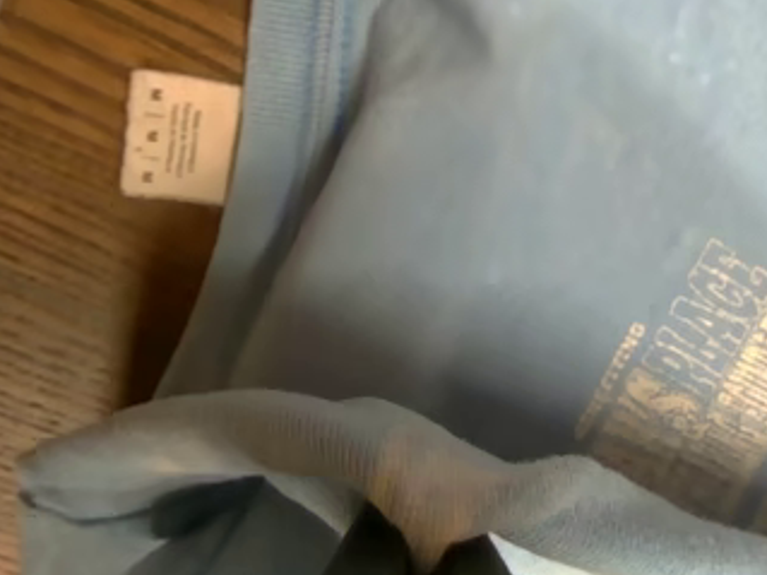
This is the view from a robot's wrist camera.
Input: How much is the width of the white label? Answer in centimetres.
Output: 2.2
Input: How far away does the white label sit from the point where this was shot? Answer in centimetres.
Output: 16.8
